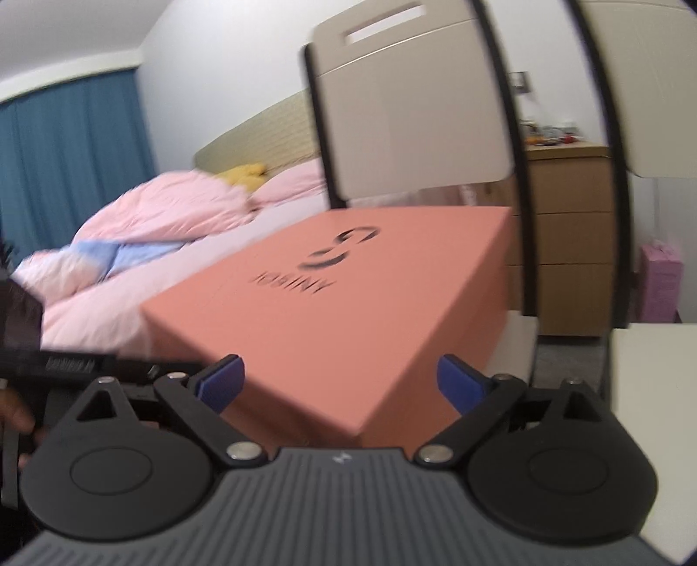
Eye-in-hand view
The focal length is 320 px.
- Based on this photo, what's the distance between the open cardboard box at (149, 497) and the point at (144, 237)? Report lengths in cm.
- I can't tell, because I don't see any open cardboard box.
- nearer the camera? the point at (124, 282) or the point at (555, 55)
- The point at (124, 282).
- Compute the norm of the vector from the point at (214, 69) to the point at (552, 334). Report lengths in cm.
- 238.1 cm.
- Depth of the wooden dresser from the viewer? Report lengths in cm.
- 70.3 cm.
